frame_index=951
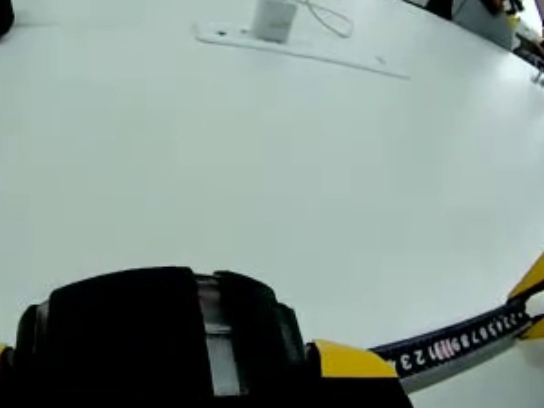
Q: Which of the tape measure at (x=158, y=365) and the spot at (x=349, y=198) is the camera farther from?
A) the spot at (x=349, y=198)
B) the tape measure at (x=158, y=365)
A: A) the spot at (x=349, y=198)
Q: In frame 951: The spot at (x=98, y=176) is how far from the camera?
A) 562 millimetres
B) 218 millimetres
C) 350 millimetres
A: B) 218 millimetres
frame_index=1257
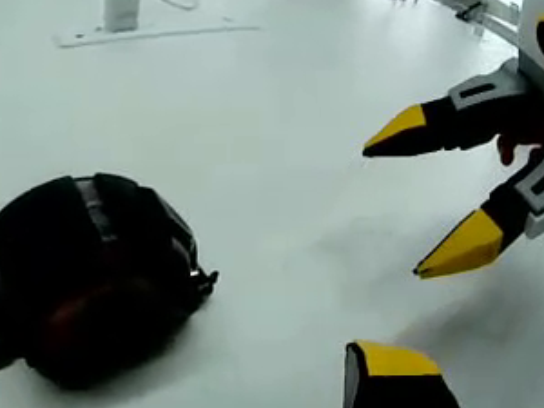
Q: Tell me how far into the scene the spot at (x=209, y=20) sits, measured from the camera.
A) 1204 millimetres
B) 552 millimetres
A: B) 552 millimetres
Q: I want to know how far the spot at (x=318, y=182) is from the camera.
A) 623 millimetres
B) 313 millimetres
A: B) 313 millimetres
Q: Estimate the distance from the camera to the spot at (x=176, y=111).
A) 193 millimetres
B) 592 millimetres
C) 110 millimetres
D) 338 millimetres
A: D) 338 millimetres
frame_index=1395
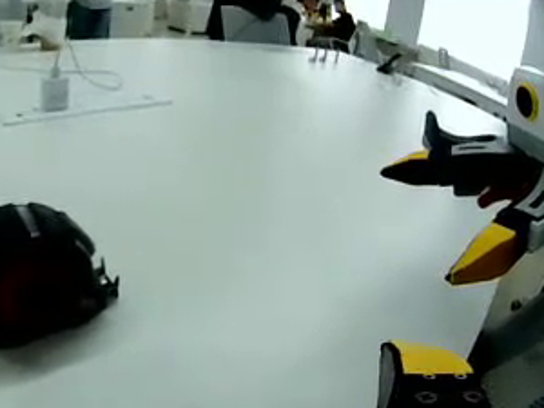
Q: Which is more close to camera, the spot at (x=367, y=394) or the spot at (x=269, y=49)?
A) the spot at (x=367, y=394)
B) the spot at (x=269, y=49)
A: A) the spot at (x=367, y=394)
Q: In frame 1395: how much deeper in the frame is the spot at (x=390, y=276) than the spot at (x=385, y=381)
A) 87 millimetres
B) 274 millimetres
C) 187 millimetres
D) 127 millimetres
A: B) 274 millimetres
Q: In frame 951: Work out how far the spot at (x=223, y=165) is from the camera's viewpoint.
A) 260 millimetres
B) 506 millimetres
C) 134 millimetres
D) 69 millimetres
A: A) 260 millimetres
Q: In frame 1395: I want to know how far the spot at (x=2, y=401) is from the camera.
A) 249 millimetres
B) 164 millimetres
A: B) 164 millimetres
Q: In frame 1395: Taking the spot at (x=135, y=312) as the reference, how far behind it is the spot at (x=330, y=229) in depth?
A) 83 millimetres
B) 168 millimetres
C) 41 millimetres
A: B) 168 millimetres
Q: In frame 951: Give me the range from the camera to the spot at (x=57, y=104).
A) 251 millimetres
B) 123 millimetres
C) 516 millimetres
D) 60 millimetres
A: A) 251 millimetres
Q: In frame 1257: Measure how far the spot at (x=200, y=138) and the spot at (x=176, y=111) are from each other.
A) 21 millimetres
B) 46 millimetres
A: B) 46 millimetres
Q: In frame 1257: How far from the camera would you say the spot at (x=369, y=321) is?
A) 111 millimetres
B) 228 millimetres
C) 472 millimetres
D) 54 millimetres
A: B) 228 millimetres
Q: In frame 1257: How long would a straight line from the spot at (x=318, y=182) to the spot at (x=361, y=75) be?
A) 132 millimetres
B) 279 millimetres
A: B) 279 millimetres
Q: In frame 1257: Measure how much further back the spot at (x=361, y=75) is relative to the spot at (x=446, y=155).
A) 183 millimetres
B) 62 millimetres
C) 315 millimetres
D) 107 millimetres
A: D) 107 millimetres
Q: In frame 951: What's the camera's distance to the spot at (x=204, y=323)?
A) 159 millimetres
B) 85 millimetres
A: B) 85 millimetres
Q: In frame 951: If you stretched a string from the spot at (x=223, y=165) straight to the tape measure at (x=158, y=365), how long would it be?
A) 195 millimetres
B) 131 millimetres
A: A) 195 millimetres
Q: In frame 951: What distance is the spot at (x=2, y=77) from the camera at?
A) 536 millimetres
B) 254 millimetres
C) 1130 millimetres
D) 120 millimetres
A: B) 254 millimetres
